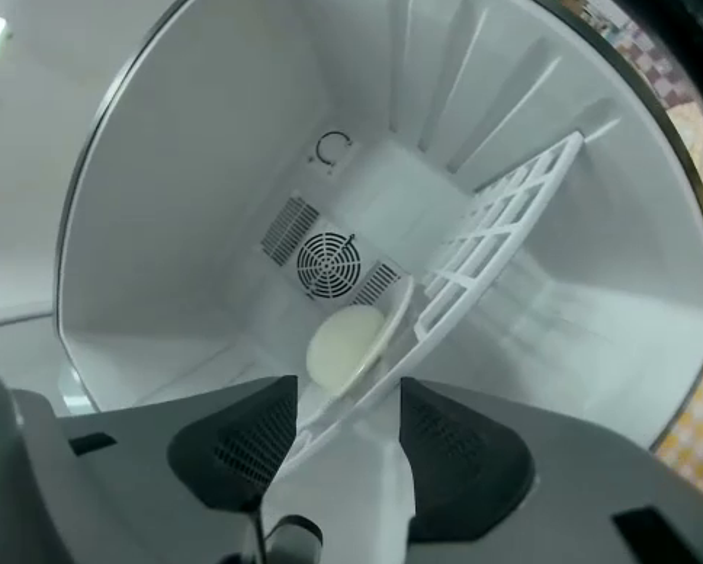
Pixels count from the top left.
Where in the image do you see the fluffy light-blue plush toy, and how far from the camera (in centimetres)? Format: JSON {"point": null, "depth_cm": null}
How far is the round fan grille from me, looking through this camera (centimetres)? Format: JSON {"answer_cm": 27.2}
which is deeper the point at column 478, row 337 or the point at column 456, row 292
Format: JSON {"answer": "point at column 478, row 337"}
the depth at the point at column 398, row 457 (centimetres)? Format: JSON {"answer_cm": 27.7}
